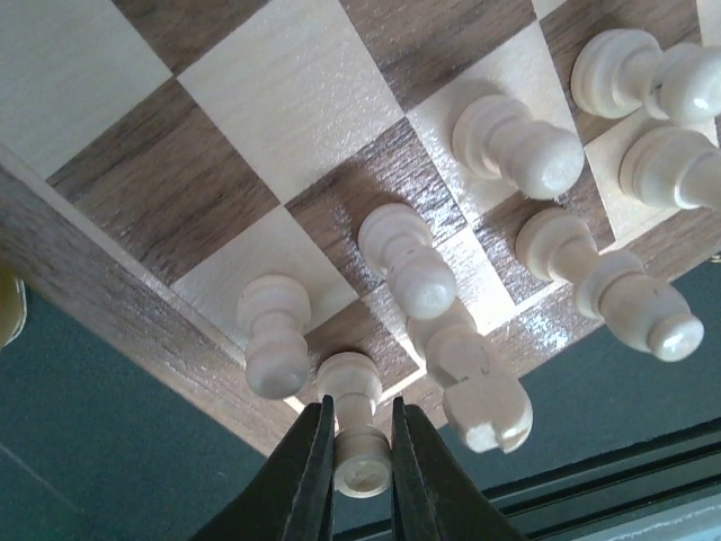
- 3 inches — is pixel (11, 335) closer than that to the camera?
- No.
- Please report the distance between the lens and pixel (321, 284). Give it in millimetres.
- The depth is 102 millimetres.
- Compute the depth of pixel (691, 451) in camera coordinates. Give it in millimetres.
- 219 millimetres from the camera.
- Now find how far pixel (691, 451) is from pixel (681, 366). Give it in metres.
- Around 0.067 metres, point to point.
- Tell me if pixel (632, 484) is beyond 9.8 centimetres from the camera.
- Yes.
